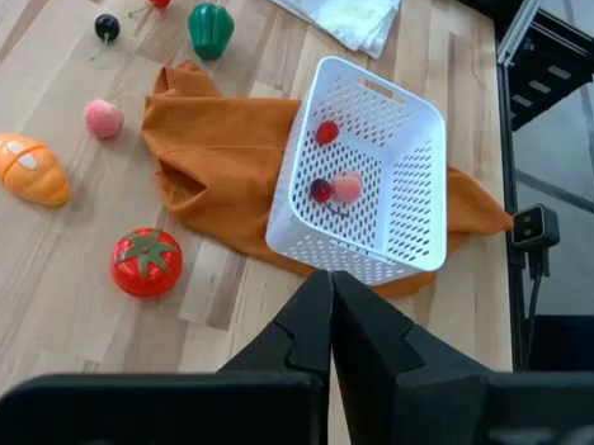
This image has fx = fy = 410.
- claw tip to the white basket seen at (402, 135) distance: 0.387 m.
- left-right and up-down from the tool axis to the green pepper seen at (211, 24): Left: 0.105 m, up: 0.102 m.
- the red tomato seen at (146, 256) left-right offset from the fingertips: Left: 0.126 m.
- the green pepper seen at (211, 24) forward distance from tips along the tool axis: 0.380 m.
- fingertip approach offset of the red tomato seen at (146, 256): 0.184 m.
